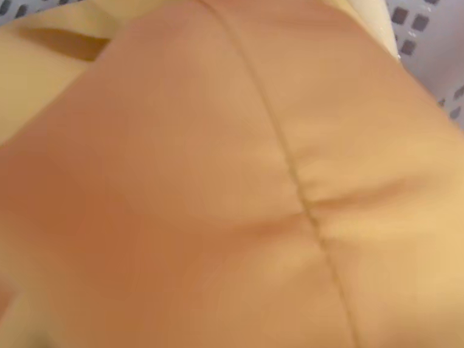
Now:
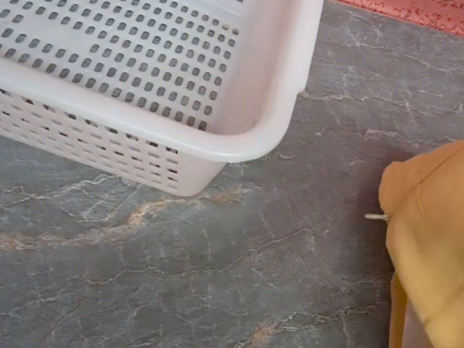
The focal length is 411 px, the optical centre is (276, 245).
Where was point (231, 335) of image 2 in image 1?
out of view
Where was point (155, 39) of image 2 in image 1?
hidden
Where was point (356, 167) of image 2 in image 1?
out of view
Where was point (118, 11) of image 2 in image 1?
hidden
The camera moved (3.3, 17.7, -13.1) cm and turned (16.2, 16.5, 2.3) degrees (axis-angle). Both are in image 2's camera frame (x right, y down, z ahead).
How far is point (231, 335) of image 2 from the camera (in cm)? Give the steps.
In image 1: out of view, so can't triangulate
Estimated depth ≈ 26.6 cm
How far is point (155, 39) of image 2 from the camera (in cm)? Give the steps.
In image 1: hidden, so can't triangulate
Estimated depth ≈ 34.2 cm
